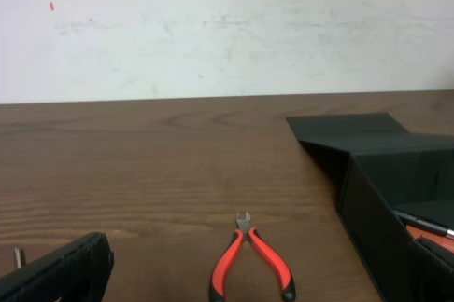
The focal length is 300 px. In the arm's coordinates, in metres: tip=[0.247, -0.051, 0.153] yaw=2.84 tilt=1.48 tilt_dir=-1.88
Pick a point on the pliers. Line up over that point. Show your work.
Pliers: at (246, 233)
Going straight down, the gripper lands: below the picture
Offset right in the picture ≈ -0.007 m
Offset up in the picture ≈ 0.158 m
Picture right, in the arm's axes = (cos(yaw), sin(yaw)) = (cos(2.84), sin(2.84)) = (-0.955, 0.297)
Picture up, in the arm's axes = (-sin(yaw), cos(yaw)) = (-0.297, -0.955)
Move = offset right · picture right + offset up · picture up = -0.007 · (-0.955, 0.297) + 0.158 · (-0.297, -0.955) = (-0.040, -0.153) m
Target = tip + move = (0.247, -0.051) + (-0.040, -0.153) = (0.207, -0.204) m
Distance to move = √((-0.040)² + (-0.153)²) = 0.158 m
Lined up already (within 0.02 m)? 0.158 ≥ 0.02, so no
